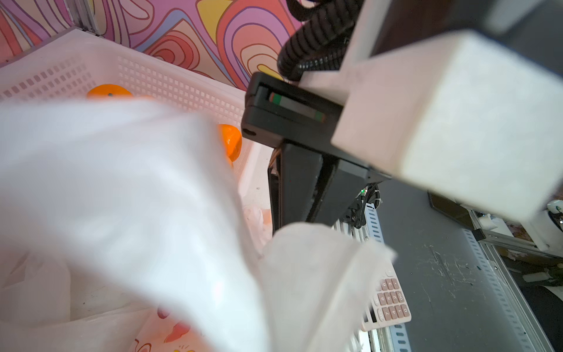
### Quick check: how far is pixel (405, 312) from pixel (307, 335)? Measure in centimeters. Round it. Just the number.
43

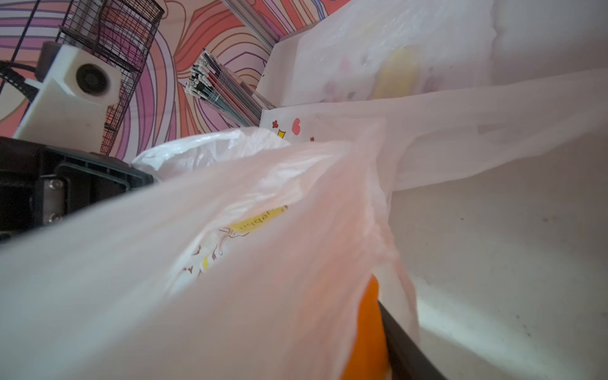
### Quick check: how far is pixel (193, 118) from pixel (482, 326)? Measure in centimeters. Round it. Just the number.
69

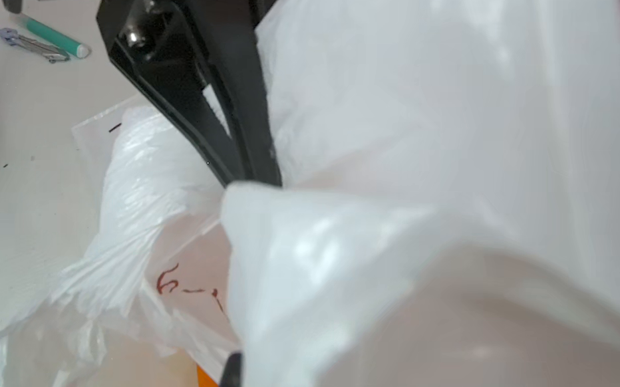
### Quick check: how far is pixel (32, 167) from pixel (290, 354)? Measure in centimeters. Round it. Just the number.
45

